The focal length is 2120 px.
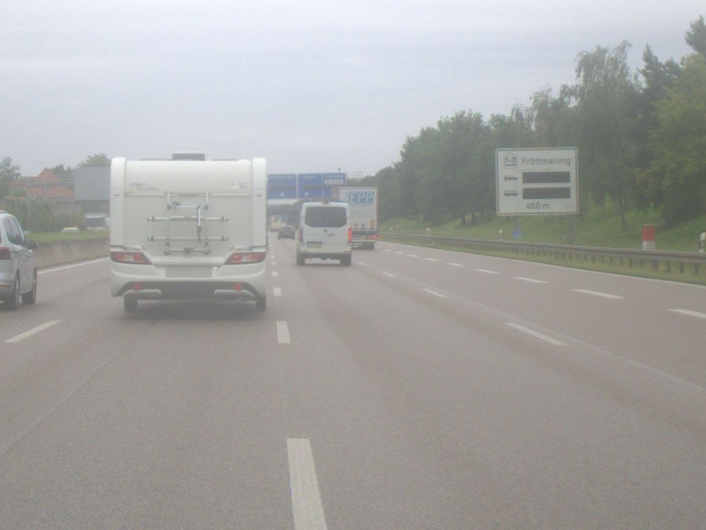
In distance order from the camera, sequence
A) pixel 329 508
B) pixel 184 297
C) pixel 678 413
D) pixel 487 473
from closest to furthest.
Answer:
pixel 329 508, pixel 487 473, pixel 678 413, pixel 184 297

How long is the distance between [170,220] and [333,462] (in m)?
18.4

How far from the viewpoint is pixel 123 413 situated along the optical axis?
54.6 ft

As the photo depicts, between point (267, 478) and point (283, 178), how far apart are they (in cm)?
1949

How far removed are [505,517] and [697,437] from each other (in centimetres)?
462

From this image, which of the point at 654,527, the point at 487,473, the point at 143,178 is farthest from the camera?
the point at 143,178

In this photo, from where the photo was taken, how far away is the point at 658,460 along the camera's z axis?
45.3 ft

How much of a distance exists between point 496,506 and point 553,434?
4.09m

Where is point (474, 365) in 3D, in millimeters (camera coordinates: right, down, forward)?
(1278, 1056, 22517)

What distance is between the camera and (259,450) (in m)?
14.1

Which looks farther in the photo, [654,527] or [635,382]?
[635,382]

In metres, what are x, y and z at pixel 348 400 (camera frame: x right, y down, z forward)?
(-0.03, 1.15, 18.12)

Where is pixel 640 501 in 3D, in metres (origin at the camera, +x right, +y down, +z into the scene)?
(1.56, 1.28, 11.62)

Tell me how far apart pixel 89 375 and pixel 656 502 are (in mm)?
10025

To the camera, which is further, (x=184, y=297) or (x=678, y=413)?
(x=184, y=297)

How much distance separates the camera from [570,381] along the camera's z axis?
2046 centimetres

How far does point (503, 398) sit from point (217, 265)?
13460 mm

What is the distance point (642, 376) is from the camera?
70.2ft

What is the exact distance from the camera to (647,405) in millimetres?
18050

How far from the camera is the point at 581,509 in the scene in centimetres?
1142

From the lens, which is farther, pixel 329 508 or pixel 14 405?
pixel 14 405

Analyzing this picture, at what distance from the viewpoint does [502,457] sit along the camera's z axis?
13877 millimetres

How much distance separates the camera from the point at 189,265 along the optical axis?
1244 inches
